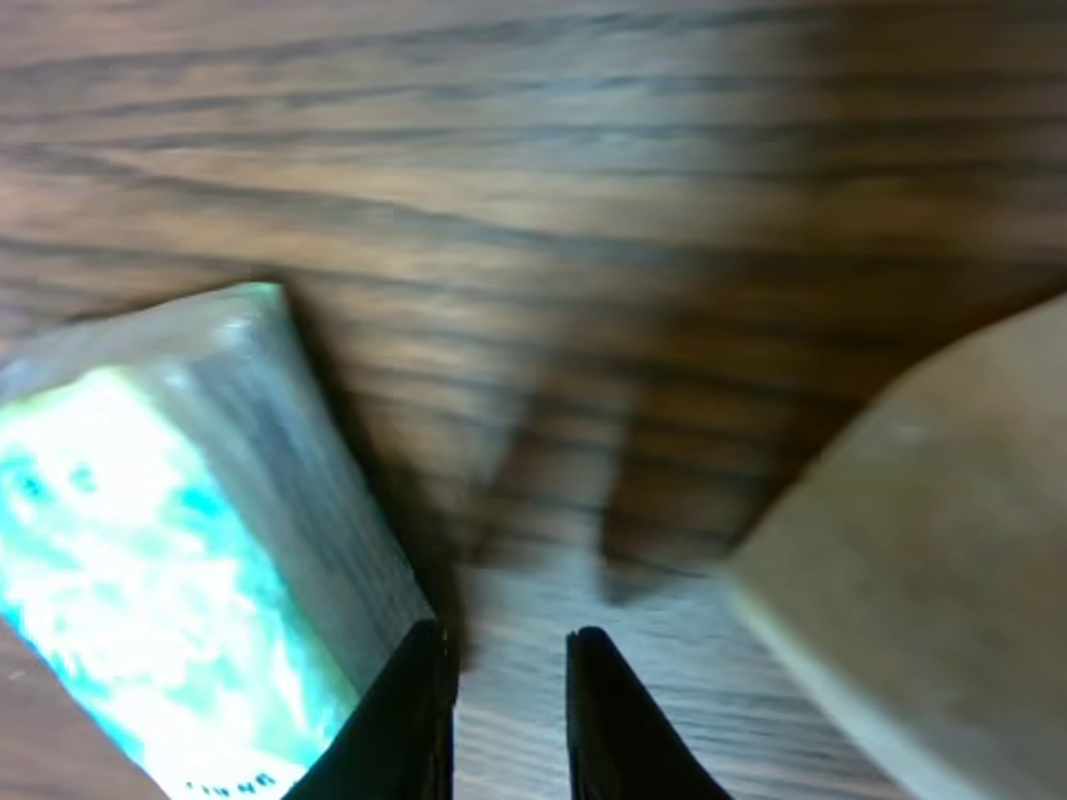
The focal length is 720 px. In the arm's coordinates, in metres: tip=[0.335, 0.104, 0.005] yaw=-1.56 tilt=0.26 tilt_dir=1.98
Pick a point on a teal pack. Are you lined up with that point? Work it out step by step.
Teal pack: pixel (136, 554)
Going straight down, the gripper lands at: (549, 591)
Offset right in the picture ~ -0.047 m
Offset up in the picture ~ 0.018 m
Picture right, in the arm's axes = (cos(yaw), sin(yaw)) = (cos(-1.56), sin(-1.56)) = (0.011, -1.000)
Picture up, in the arm's axes = (-sin(yaw), cos(yaw)) = (1.000, 0.011)
Move = offset right * picture right + offset up * picture up = -0.047 * (0.011, -1.000) + 0.018 * (1.000, 0.011) = (0.017, 0.047) m
New position = tip + move = (0.335, 0.104) + (0.017, 0.047) = (0.352, 0.151) m
Length of the move = sqrt(0.017**2 + 0.047**2) = 0.050 m
Lined up (within 0.02 m)? 0.050 >= 0.02, so no
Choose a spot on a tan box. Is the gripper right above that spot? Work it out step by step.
Tan box: pixel (1028, 534)
Going straight down, the gripper lands at: (549, 591)
Offset right in the picture ~ 0.054 m
Offset up in the picture ~ 0.025 m
Picture right, in the arm's axes = (cos(yaw), sin(yaw)) = (cos(-1.56), sin(-1.56)) = (0.011, -1.000)
Picture up, in the arm's axes = (-sin(yaw), cos(yaw)) = (1.000, 0.011)
Move = offset right * picture right + offset up * picture up = 0.054 * (0.011, -1.000) + 0.025 * (1.000, 0.011) = (0.026, -0.054) m
New position = tip + move = (0.335, 0.104) + (0.026, -0.054) = (0.361, 0.050) m
Length of the move = sqrt(0.026**2 + (-0.054)**2) = 0.060 m
Lined up (within 0.02 m)? 0.060 >= 0.02, so no
